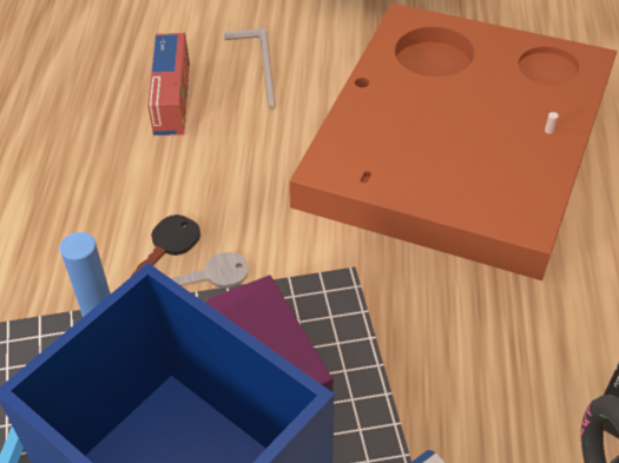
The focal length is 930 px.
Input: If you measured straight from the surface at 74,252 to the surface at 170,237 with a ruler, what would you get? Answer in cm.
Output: approx. 9.9 centimetres
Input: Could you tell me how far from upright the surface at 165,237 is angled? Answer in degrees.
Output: approx. 90 deg
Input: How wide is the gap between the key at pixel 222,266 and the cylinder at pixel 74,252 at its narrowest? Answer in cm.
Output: approx. 2.9 centimetres
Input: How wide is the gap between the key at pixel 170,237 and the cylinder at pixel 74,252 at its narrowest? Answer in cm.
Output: approx. 2.4 centimetres
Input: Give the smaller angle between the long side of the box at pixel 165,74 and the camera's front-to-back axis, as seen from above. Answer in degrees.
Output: approx. 1 deg
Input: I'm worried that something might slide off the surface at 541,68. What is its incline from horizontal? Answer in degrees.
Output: approx. 0 deg
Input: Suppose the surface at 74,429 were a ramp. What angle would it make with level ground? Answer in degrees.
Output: approx. 90 deg
